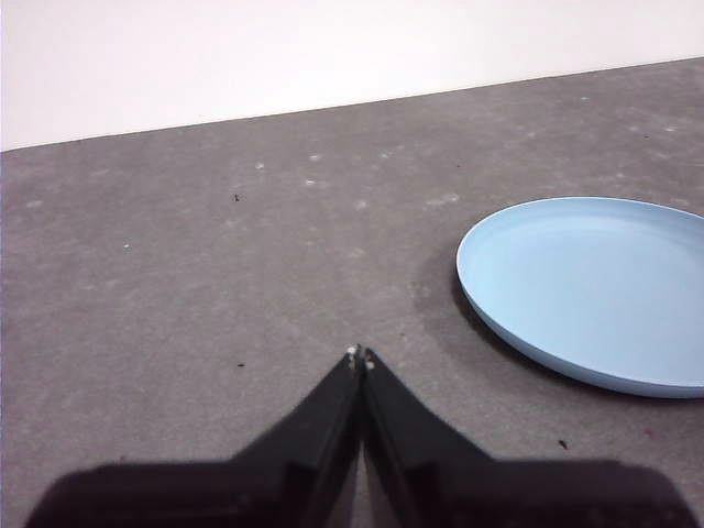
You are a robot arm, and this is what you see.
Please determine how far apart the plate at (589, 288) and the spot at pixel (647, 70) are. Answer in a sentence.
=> A straight line from the plate at (589, 288) to the spot at pixel (647, 70) would be 63 cm long.
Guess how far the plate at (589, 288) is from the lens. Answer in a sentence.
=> The camera is separated from the plate at (589, 288) by 33 cm.
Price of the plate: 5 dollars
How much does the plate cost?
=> 5 dollars
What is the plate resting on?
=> A speckled grey-brown surface
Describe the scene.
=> A light blue plate sits on the right side of a mottled grey-brown surface, partly cut off by the edge of the photo. A dark gripper reaches in from the bottom, and a plain white area fills the top. The rest of the surface is mostly bare, with a few small specks.
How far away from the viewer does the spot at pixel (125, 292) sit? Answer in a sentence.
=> In this image, the depth of the spot at pixel (125, 292) is roughly 37 cm.
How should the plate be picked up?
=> Grip it gently by the rim and keep it level as you lift.
